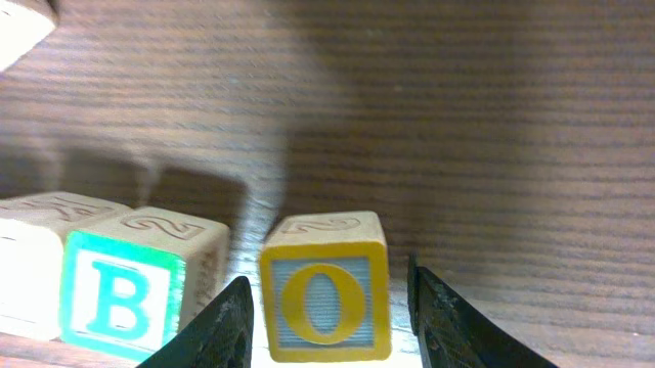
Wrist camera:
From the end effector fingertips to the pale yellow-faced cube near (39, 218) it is 8 centimeters.
